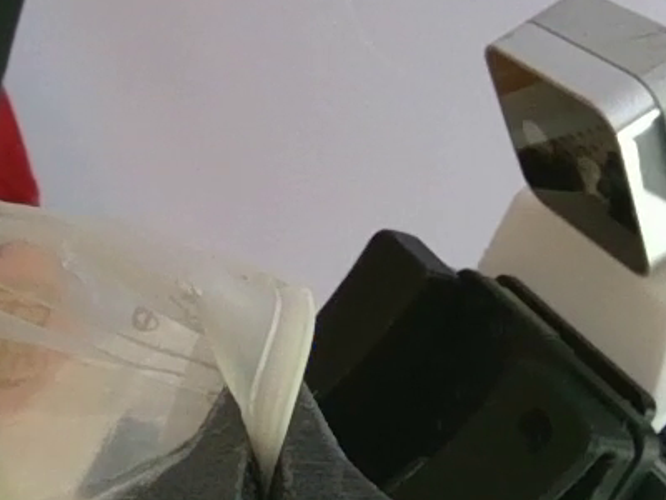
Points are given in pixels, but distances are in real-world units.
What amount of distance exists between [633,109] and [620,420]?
5.5 cm

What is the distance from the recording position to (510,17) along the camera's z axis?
72.3 centimetres

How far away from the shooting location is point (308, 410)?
127mm

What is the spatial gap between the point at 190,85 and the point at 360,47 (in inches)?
4.70

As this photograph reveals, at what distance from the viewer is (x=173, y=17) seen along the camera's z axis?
0.725m

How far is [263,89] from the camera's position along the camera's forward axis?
2.441 feet

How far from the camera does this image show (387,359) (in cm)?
21.8

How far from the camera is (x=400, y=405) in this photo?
219mm

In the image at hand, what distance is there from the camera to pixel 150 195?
30.41 inches

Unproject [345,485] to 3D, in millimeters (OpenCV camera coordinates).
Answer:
(1, 22, 103)

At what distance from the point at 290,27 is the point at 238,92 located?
0.057 m

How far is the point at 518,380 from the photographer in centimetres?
19.4

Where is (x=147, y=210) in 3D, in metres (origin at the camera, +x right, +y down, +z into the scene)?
(-0.135, -0.028, 0.777)

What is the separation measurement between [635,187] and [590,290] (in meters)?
0.031

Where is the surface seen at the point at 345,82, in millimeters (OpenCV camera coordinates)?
(7, -114, 742)

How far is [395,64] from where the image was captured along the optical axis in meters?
0.736

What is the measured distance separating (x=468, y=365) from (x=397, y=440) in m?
0.021
